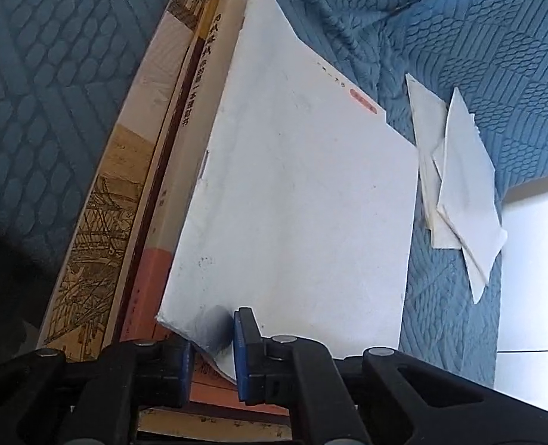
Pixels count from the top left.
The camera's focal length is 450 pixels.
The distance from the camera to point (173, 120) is 209 mm.
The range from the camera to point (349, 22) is 370 mm.
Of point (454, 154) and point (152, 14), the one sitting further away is point (454, 154).
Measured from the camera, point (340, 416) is 71 mm away.
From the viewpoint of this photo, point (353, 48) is 369 mm away.
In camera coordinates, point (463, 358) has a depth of 463 mm.
